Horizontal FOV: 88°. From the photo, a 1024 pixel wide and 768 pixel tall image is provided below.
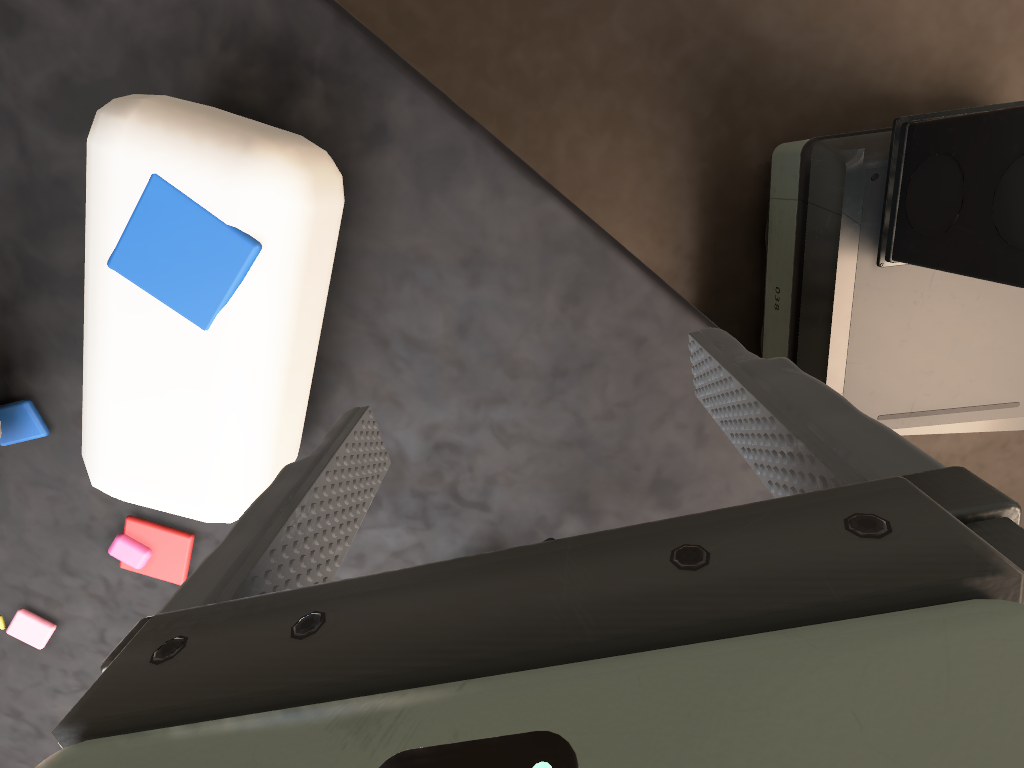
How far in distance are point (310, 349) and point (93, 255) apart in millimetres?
137

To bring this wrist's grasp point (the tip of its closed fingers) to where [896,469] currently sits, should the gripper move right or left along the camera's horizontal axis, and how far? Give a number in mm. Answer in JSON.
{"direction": "right", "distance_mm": 55}

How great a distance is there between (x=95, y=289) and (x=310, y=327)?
12.3cm

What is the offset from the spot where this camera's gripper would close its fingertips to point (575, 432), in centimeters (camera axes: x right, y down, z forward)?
(4.9, 3.7, 28.5)

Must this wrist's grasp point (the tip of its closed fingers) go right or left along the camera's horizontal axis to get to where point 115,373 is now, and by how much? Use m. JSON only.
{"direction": "left", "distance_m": 0.254}

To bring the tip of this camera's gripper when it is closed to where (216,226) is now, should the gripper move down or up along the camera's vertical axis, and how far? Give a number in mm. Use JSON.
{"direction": "up", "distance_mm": 94}

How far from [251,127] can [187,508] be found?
25.3cm

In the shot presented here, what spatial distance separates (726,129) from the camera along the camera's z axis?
1.05m

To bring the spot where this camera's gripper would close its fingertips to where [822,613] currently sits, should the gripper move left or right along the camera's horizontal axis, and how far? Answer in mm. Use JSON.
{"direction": "right", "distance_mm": 25}

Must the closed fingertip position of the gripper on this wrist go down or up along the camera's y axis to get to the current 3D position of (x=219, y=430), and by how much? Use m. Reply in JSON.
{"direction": "down", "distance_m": 0.024}

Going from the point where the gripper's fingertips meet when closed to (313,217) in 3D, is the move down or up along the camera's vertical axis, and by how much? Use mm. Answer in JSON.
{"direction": "up", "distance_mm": 108}

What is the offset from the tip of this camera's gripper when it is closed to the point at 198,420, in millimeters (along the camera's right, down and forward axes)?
(-208, 17, 156)

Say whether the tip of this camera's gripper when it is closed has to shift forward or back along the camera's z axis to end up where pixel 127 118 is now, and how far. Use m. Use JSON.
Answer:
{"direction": "forward", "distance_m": 0.100}

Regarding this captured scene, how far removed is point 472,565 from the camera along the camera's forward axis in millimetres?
74

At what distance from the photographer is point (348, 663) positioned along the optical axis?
0.06 meters

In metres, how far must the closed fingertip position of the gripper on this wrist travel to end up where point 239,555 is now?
0.10

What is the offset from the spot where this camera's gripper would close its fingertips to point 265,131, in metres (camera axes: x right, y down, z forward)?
(-0.149, -0.152, 0.122)

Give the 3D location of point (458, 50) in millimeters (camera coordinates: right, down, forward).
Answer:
(-102, -634, 1010)

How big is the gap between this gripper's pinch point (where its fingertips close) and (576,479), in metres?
0.32

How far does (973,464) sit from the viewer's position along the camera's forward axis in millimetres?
1294
